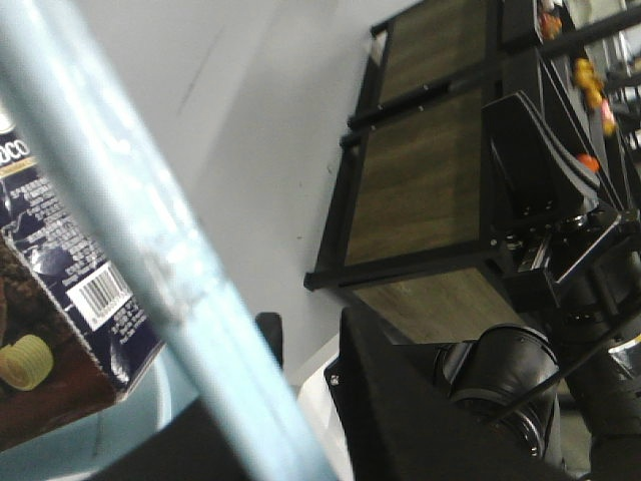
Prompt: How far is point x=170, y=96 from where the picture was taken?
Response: 136.6 centimetres

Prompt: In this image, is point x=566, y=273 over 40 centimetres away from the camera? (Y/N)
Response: N

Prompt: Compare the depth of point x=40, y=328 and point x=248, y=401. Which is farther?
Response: point x=40, y=328

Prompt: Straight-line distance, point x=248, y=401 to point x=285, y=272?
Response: 138.7 centimetres

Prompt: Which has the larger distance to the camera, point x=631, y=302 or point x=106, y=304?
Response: point x=631, y=302

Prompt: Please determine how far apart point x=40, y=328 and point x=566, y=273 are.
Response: 25.2 centimetres

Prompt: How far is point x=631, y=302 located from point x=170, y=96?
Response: 127.0 centimetres

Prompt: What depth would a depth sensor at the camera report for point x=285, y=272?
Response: 144.9 centimetres

